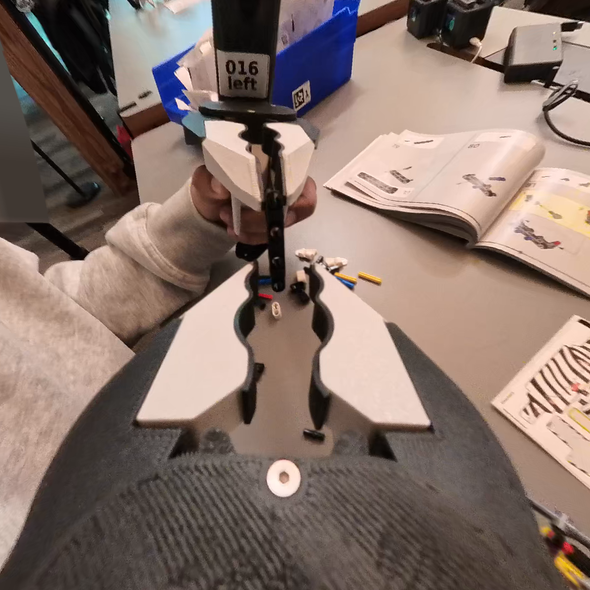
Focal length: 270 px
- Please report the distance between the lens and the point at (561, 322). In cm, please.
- The depth is 22.4 cm.
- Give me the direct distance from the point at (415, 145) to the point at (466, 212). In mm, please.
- They're about 153 mm apart.
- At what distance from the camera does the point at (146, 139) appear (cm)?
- 53.3 cm or so.
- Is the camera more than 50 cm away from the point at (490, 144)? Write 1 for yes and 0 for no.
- 0
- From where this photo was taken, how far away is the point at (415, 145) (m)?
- The camera is 0.353 m from the point at (415, 145).
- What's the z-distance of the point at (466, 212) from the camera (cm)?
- 25.5 cm from the camera.
